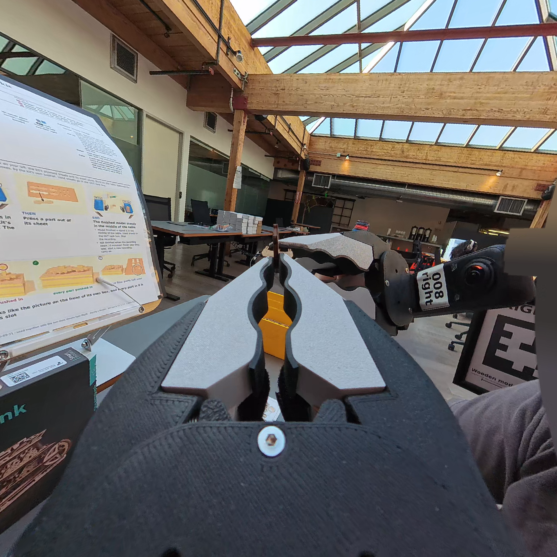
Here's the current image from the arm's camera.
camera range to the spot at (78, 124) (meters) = 0.449
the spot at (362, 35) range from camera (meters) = 3.509
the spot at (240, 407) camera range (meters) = 0.430
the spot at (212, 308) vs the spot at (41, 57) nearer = spot at (212, 308)
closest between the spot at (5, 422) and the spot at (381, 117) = spot at (5, 422)
